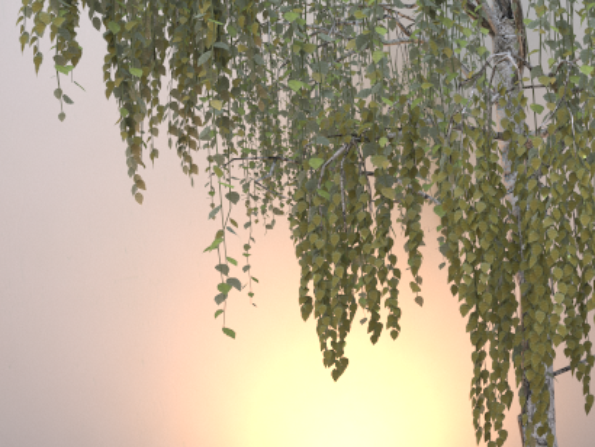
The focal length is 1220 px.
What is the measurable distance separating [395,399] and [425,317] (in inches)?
11.1

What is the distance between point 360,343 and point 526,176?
1879mm

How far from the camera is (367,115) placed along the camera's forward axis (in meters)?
2.60

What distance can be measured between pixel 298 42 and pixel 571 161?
2.87 feet

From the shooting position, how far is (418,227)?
252 centimetres

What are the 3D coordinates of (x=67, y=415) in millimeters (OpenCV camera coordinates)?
(-712, 646, 4576)

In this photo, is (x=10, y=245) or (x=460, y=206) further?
(x=10, y=245)

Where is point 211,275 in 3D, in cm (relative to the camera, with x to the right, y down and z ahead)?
(-26, 17, 434)

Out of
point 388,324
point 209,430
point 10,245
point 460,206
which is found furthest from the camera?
point 10,245

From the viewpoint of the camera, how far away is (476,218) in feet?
7.26

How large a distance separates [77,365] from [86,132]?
0.77 m

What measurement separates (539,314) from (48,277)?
9.14 feet

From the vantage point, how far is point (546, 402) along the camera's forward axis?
2.23 metres

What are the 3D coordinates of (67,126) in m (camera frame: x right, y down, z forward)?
(-0.72, -0.31, 4.61)

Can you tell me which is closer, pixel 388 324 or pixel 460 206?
pixel 460 206

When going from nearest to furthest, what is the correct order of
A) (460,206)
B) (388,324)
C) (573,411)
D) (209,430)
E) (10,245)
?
(460,206) → (388,324) → (573,411) → (209,430) → (10,245)

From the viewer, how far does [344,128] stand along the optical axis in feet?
8.56

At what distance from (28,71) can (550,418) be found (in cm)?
231

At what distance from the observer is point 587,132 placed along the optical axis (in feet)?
7.90

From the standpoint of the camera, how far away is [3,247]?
4707 mm

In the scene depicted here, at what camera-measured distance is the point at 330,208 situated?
100 inches

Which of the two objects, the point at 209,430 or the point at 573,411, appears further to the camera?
the point at 209,430

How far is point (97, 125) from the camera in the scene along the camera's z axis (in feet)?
14.9
